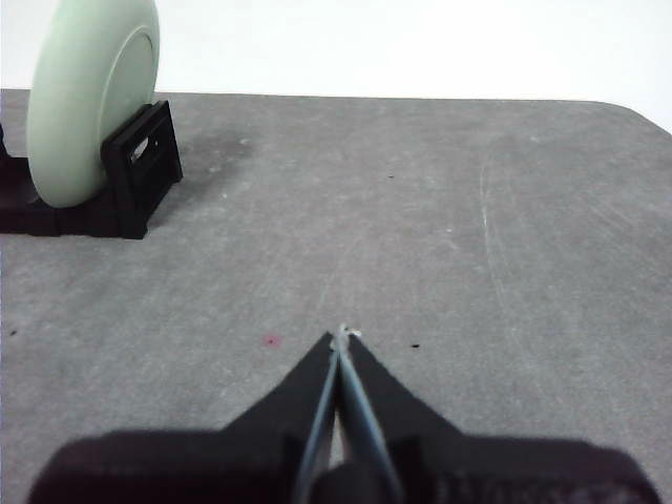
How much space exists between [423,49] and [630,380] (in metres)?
0.548

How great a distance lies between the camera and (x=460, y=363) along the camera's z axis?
27.9cm

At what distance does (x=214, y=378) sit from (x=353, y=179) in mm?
273

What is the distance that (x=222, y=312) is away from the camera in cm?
31.3

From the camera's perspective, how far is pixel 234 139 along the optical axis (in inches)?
22.31

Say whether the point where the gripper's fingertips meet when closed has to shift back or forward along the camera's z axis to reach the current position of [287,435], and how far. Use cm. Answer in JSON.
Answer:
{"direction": "back", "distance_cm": 6.3}

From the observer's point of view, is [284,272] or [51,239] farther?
[51,239]

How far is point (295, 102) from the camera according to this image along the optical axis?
2.269 ft

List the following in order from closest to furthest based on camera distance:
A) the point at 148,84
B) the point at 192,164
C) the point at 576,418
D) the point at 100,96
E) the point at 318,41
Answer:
the point at 576,418, the point at 100,96, the point at 148,84, the point at 192,164, the point at 318,41

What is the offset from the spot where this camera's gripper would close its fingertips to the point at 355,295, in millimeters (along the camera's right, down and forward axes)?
(7, 2, 207)

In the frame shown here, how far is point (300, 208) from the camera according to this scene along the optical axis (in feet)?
1.415

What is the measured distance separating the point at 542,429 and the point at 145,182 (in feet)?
1.143

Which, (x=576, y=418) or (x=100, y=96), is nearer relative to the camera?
(x=576, y=418)

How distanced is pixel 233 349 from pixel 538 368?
0.180 m

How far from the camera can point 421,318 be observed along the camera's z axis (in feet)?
1.020

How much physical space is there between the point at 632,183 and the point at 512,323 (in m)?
0.275

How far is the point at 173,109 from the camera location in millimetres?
652

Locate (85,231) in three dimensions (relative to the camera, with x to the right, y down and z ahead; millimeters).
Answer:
(-209, -15, 385)

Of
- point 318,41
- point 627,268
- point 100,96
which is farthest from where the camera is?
point 318,41

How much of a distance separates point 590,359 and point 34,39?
80.6cm

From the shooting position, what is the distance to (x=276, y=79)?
704mm

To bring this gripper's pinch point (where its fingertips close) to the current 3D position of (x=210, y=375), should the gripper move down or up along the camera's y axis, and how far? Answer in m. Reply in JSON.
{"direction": "down", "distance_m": 0.041}

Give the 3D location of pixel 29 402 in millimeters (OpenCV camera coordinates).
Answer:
(-166, 80, 250)

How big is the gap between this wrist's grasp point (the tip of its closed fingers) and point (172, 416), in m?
0.163

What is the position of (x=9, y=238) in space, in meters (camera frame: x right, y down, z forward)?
(-0.268, -0.009, 0.380)

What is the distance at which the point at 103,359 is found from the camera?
0.277m

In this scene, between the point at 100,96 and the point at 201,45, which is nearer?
the point at 100,96
